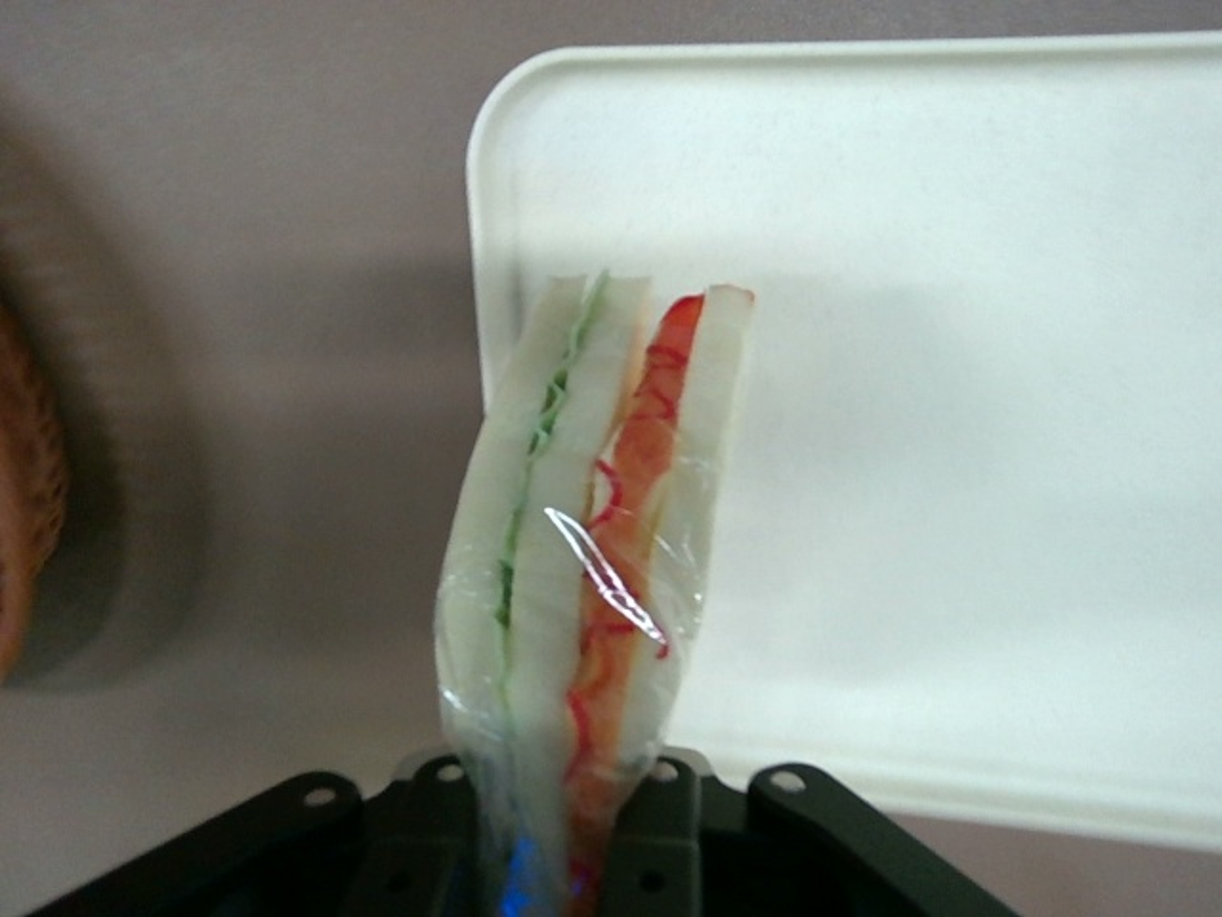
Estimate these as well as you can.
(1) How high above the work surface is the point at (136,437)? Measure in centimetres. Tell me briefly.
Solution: It's 0.0 cm up.
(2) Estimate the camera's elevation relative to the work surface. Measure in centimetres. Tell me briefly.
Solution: It's 24.2 cm up.
